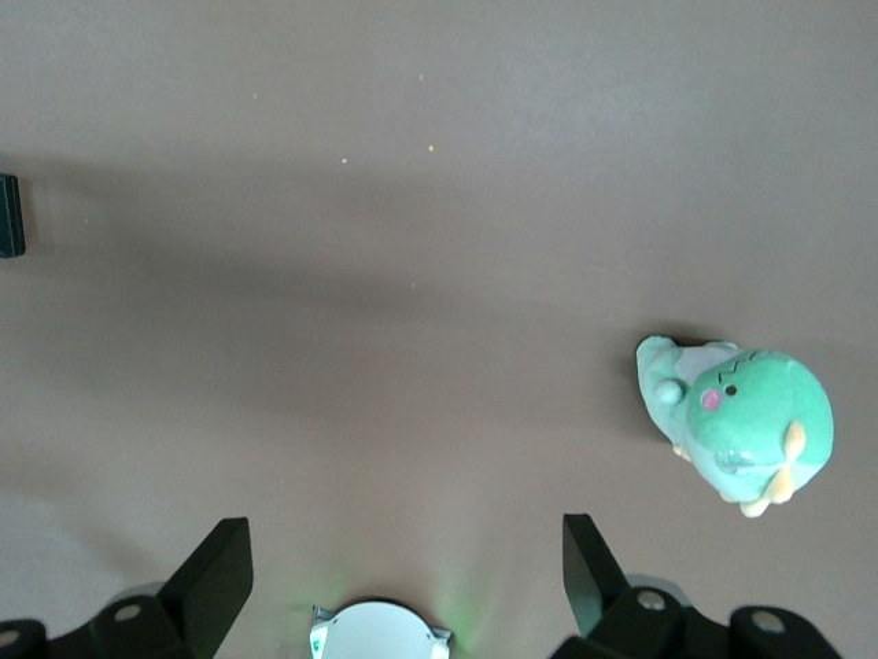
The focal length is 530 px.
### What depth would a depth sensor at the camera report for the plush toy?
about 39.3 cm

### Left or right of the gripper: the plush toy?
right

